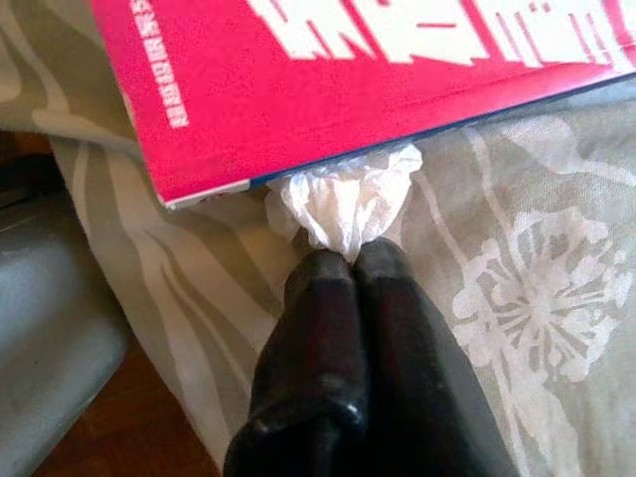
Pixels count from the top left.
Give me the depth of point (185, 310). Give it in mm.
Roughly 107 millimeters from the viewpoint.
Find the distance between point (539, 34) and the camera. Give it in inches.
The depth is 3.4 inches.
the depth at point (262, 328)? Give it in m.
0.105 meters or so.
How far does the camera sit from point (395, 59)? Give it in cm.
That's 8.0 centimeters.
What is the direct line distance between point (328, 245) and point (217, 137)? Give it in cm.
Looks like 3.4 centimeters.
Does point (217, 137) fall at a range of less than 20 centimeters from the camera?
Yes.
